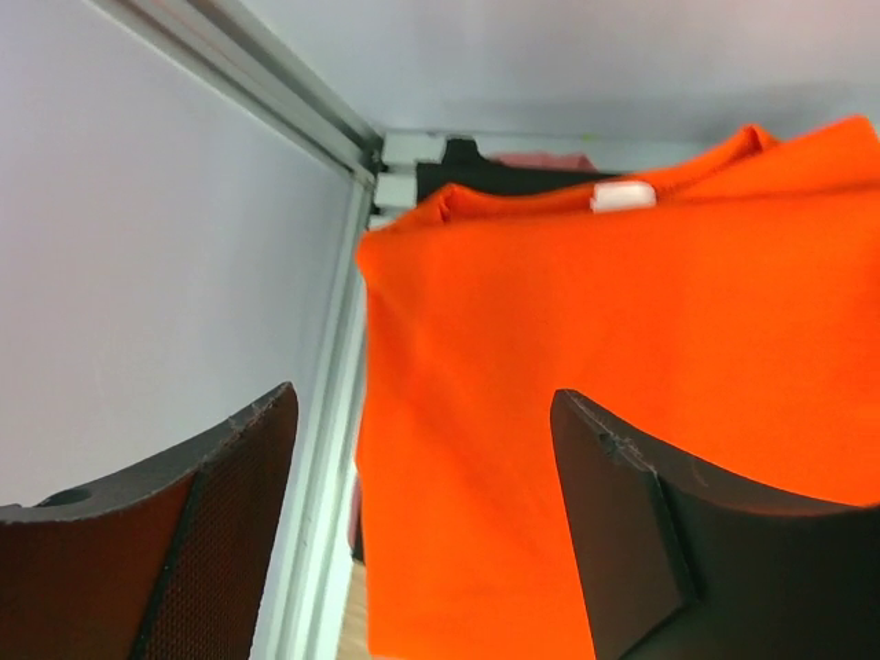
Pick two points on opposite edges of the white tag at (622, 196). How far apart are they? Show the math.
Actual span: about 2.4 cm
Endpoints: (594, 196), (655, 196)
Apparent span = 655 - 594 = 61 px
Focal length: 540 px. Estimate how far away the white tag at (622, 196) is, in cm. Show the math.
Depth = focal length * actual span / apparent span = 540 * 2.4 / 61 = 21.2 cm
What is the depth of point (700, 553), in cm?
7.0
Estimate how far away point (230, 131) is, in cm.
28.8
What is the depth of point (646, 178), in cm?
22.9
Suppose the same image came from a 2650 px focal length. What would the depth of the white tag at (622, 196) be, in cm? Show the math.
Depth = focal length * actual span / apparent span = 2650 * 2.4 / 61 = 104.3 cm
